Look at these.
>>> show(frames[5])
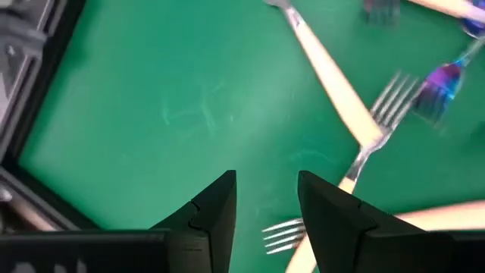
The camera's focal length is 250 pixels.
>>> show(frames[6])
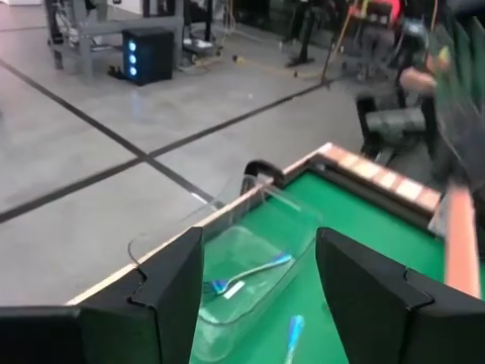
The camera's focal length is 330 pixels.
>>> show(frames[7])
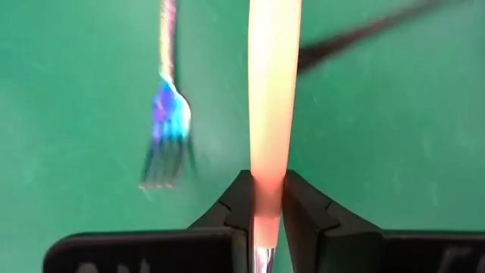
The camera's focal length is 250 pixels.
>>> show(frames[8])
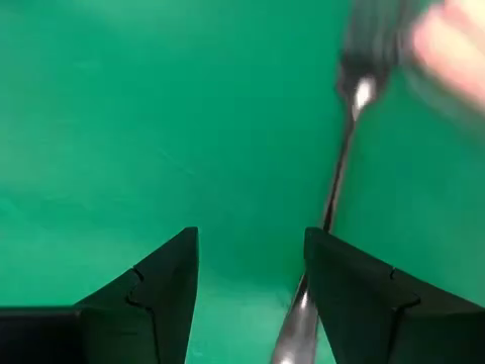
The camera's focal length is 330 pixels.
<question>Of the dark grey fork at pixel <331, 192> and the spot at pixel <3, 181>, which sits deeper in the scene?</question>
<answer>spot at pixel <3, 181></answer>
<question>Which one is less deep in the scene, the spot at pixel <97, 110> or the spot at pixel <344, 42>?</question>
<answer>spot at pixel <344, 42></answer>
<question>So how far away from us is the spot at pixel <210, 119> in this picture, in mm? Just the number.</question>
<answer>184</answer>
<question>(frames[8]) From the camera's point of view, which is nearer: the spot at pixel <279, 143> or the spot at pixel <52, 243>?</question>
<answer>spot at pixel <279, 143></answer>
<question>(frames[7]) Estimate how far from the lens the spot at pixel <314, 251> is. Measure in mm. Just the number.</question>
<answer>66</answer>
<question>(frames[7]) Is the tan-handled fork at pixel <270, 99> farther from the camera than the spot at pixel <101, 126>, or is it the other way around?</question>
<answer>spot at pixel <101, 126></answer>
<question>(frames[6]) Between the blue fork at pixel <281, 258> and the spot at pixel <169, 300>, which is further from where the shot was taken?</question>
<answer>blue fork at pixel <281, 258></answer>
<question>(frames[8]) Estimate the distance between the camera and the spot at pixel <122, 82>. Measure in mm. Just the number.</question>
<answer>202</answer>
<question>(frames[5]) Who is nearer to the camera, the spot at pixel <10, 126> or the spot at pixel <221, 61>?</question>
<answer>spot at pixel <221, 61></answer>
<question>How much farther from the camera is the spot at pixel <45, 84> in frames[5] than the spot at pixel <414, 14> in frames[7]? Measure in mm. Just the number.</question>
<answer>119</answer>
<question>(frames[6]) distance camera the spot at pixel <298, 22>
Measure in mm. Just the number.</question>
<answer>5078</answer>
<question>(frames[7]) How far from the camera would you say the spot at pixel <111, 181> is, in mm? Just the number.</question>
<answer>163</answer>
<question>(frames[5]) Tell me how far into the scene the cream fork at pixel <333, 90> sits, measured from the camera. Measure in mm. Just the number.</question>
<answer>206</answer>
